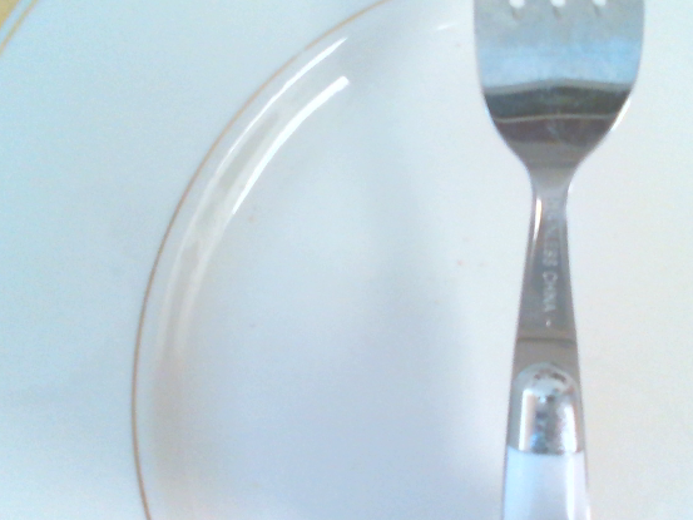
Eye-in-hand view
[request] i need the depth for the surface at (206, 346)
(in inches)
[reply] Around 6.1 in
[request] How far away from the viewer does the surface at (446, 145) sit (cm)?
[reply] Around 15.9 cm
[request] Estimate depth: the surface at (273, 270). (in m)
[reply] Around 0.155 m
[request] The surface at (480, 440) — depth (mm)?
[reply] Around 158 mm
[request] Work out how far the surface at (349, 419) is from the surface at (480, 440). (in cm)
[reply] Around 2.8 cm
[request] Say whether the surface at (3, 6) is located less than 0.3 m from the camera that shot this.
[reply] Yes
